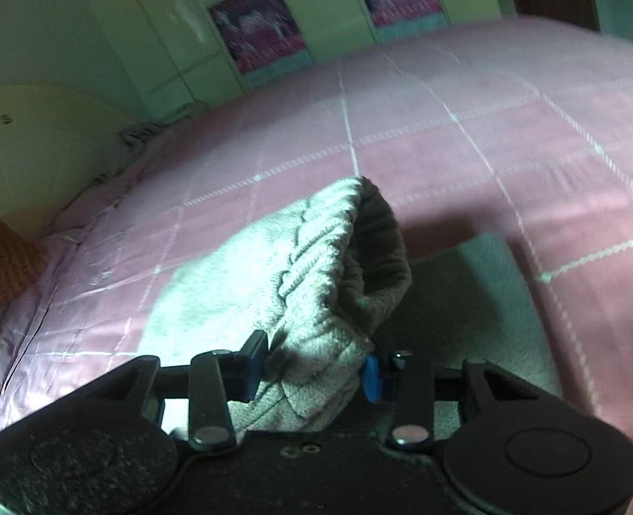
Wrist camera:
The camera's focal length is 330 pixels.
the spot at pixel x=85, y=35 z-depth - 1.232m
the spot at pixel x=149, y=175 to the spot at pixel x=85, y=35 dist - 1.323m
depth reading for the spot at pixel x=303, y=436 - 0.059m
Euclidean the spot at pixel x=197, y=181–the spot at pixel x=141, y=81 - 1.580m
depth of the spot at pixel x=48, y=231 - 0.856m
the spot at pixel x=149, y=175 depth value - 0.891m
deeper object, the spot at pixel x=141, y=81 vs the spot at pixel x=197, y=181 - the spot at pixel x=141, y=81
